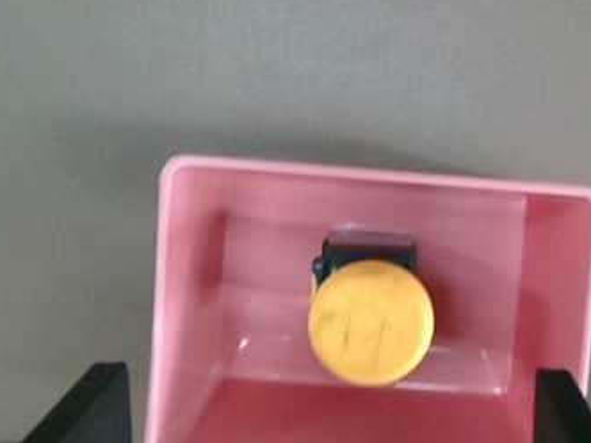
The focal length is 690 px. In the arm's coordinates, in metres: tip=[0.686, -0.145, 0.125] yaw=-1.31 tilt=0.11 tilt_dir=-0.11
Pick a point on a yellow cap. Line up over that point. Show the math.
Yellow cap: at (372, 314)
Where the gripper would land: (341, 326)
Gap right in the image: about 0.010 m
Gap up in the image: about 0.005 m
Image right, in the arm's axes = (cos(yaw), sin(yaw)) = (cos(-1.31), sin(-1.31)) = (0.258, -0.966)
Image up, in the arm's axes = (-sin(yaw), cos(yaw)) = (0.966, 0.258)
Move = gap right * image right + gap up * image up = 0.010 * (0.258, -0.966) + 0.005 * (0.966, 0.258) = (0.007, -0.008) m
Goal = tip + move = (0.686, -0.145) + (0.007, -0.008) = (0.693, -0.153) m
Length of the move = sqrt(0.007^2 + (-0.008)^2) = 0.011 m
Lined up already (within 0.02 m)? 0.011 < 0.02, so yes
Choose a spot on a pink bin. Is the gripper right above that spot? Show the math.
Pink bin: at (246, 415)
Where the gripper would land: (341, 326)
Gap right in the image: about -0.038 m
Gap up in the image: about -0.050 m
Image right, in the arm's axes = (cos(yaw), sin(yaw)) = (cos(-1.31), sin(-1.31)) = (0.258, -0.966)
Image up, in the arm's axes = (-sin(yaw), cos(yaw)) = (0.966, 0.258)
Move = gap right * image right + gap up * image up = -0.038 * (0.258, -0.966) + (-0.050) * (0.966, 0.258) = (-0.058, 0.024) m
Goal = tip + move = (0.686, -0.145) + (-0.058, 0.024) = (0.628, -0.121) m
Length of the move = sqrt((-0.058)^2 + 0.024^2) = 0.063 m
Lined up (within 0.02 m)? 0.063 >= 0.02, so no
